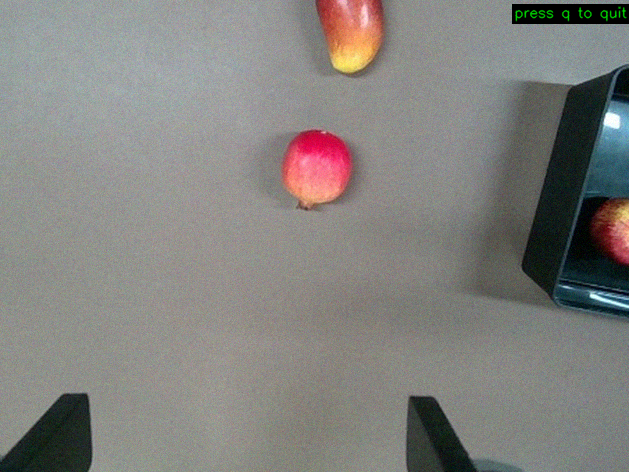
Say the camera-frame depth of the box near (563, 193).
approximately 22.8 inches
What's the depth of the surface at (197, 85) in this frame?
approximately 23.6 inches
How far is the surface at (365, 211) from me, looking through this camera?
approximately 25.0 inches
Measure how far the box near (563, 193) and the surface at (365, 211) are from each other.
approximately 8.3 inches
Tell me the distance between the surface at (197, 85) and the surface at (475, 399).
approximately 20.0 inches
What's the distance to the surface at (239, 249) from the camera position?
approximately 25.2 inches
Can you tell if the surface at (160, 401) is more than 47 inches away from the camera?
no
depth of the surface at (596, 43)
approximately 23.9 inches
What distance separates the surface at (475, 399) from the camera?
approximately 27.0 inches
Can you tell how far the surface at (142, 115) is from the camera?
approximately 23.8 inches
